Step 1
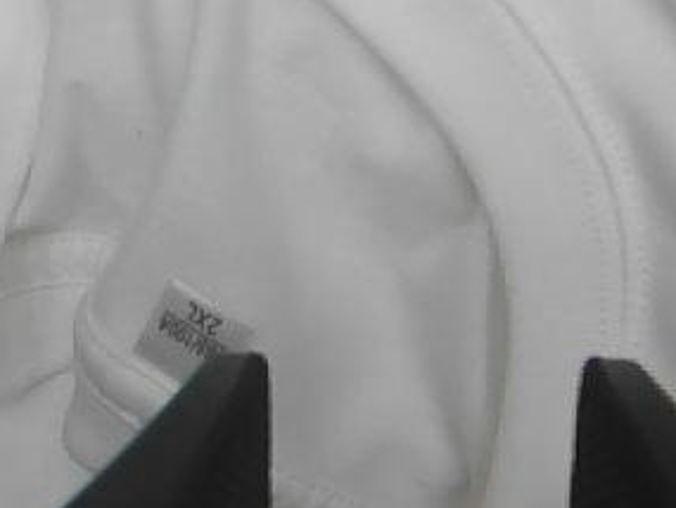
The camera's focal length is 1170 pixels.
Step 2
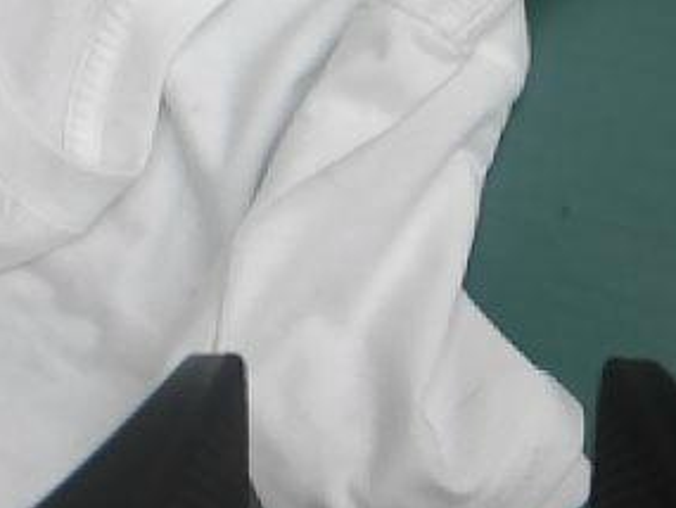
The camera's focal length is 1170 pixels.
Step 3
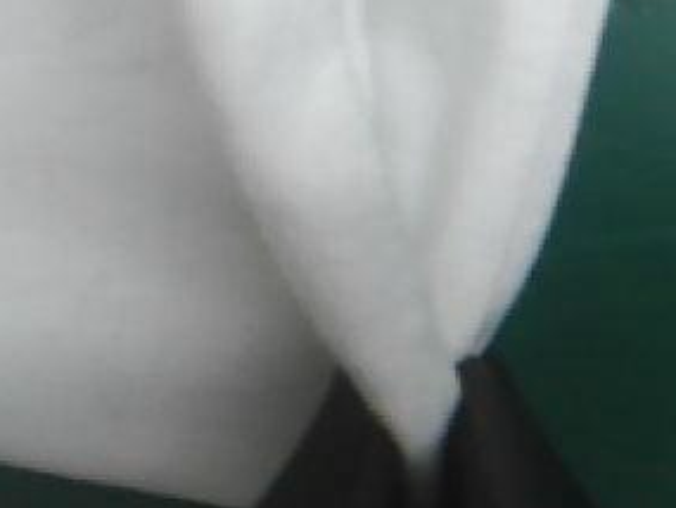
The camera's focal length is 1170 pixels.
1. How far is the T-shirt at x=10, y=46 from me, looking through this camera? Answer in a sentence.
Measured from the camera, the T-shirt at x=10, y=46 is 4.3 inches away.
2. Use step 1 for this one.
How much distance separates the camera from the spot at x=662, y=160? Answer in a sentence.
Measured from the camera, the spot at x=662, y=160 is 6.7 inches away.
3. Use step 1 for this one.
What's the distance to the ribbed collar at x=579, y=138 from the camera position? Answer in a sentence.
The ribbed collar at x=579, y=138 has a depth from the camera of 6.8 inches.
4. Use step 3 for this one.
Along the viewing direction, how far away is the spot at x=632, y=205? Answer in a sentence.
The camera sees the spot at x=632, y=205 at a depth of 4.1 inches.
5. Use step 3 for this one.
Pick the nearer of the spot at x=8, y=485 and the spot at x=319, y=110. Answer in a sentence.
Of the spot at x=319, y=110 and the spot at x=8, y=485, the one nearer the lens is the spot at x=319, y=110.
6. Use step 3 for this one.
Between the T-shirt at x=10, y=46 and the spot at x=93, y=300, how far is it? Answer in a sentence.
Taking depth into account, the spot at x=93, y=300 and the T-shirt at x=10, y=46 are 1.0 inches apart.
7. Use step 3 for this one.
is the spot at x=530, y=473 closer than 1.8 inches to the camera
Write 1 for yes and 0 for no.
0
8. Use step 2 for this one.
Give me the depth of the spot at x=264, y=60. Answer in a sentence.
The spot at x=264, y=60 sits 13.6 inches from the camera.
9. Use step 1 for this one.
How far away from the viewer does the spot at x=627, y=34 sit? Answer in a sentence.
The depth at the spot at x=627, y=34 is 6.6 inches.
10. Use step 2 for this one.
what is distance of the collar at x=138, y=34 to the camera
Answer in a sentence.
The camera is separated from the collar at x=138, y=34 by 13.8 inches.
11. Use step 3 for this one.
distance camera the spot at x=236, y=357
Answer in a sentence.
The distance between the camera and the spot at x=236, y=357 comes out to 4.6 inches.
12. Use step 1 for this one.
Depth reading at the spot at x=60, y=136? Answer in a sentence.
The spot at x=60, y=136 appears at a camera distance of 8.0 inches.
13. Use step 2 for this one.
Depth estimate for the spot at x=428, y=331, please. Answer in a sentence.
The camera is separated from the spot at x=428, y=331 by 13.2 inches.
